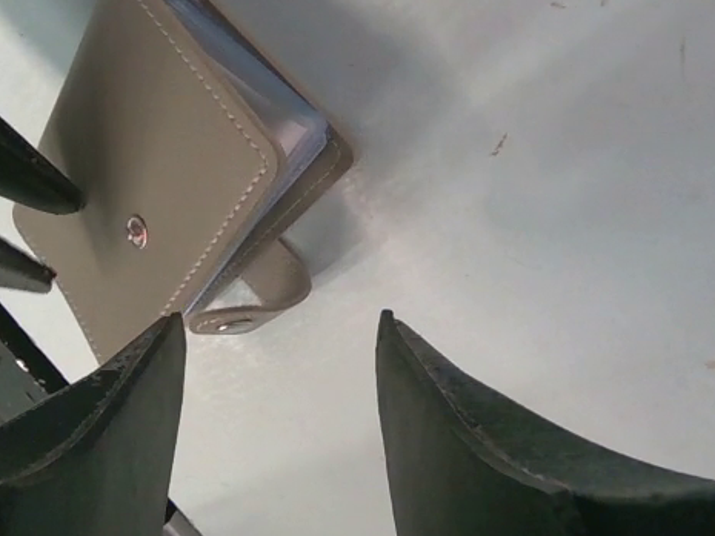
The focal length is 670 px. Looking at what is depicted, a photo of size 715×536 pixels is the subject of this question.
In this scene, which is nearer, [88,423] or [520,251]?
[88,423]

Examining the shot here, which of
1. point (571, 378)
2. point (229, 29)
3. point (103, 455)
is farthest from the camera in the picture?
point (571, 378)

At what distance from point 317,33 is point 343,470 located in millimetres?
153

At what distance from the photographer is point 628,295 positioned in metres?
0.172

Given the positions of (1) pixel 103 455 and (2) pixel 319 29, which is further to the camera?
(2) pixel 319 29

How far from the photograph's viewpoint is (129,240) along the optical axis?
0.168 meters

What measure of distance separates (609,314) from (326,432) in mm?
105

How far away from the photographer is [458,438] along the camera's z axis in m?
0.083

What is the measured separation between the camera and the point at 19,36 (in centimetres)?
19.4

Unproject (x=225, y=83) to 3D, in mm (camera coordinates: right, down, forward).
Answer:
(-29, -40, 140)

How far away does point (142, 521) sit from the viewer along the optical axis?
0.099 meters

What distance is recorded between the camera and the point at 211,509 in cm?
28.4

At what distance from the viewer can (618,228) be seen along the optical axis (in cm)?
16.4

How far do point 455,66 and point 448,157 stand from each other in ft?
0.074

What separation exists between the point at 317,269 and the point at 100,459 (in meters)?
0.127

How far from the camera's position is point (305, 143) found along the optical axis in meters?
0.148

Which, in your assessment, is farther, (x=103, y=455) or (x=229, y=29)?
(x=229, y=29)

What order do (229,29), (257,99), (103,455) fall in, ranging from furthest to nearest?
(229,29) → (257,99) → (103,455)

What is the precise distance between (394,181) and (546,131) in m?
0.040

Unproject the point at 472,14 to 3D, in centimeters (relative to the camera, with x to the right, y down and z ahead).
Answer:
(2.5, -5.7, 15.0)

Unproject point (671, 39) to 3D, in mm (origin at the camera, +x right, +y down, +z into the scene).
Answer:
(63, -47, 140)

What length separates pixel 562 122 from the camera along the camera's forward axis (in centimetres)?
15.6

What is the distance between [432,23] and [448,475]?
0.107m
